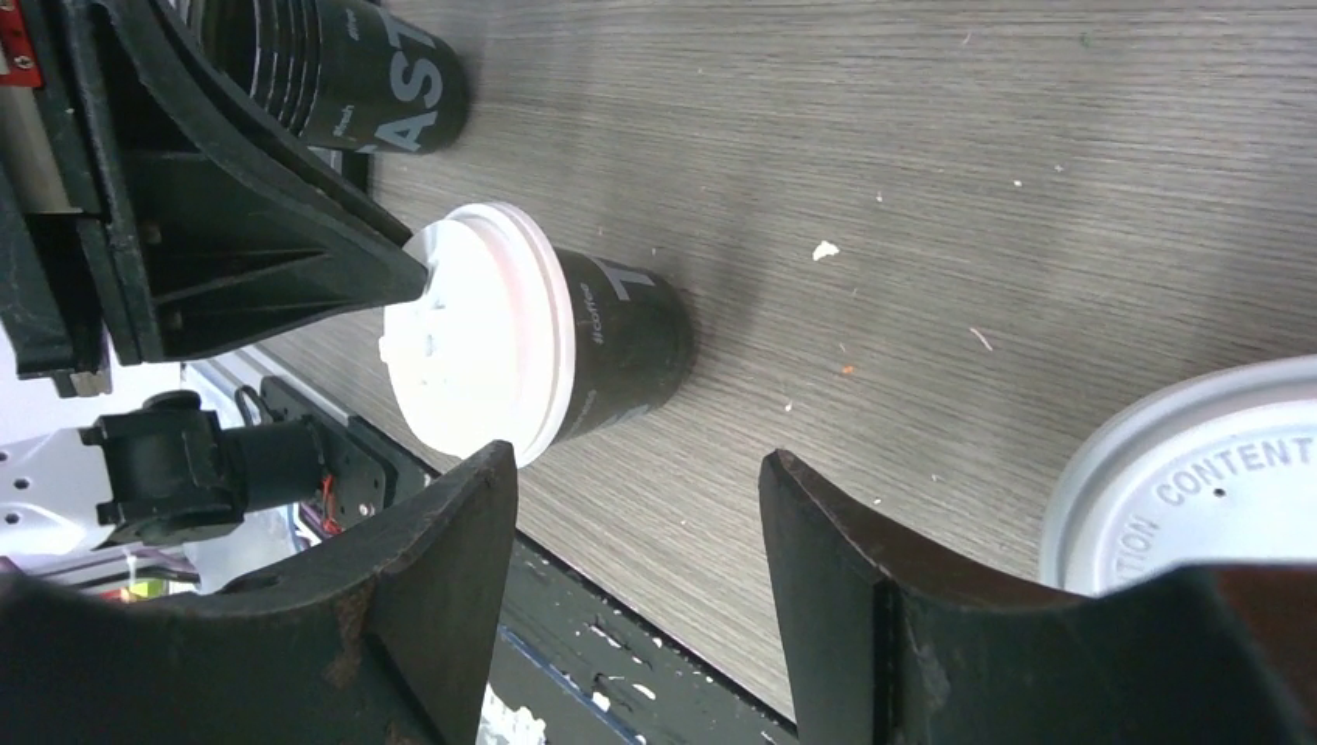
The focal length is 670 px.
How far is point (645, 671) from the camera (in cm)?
33.2
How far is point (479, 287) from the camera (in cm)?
20.7
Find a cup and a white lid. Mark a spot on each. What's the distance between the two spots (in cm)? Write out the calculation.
Cup: pixel (536, 349), depth ≈ 20.3 cm
White lid: pixel (477, 342), depth ≈ 21.0 cm
Offset in the image plane ≈ 2.0 cm
Depth offset = 21.0 − 20.3 = 0.7 cm
Straight-line distance = √(offset in the image plane² + depth offset²) = √(2.0² + 0.7²) = 2.1 cm
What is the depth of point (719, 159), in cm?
28.1
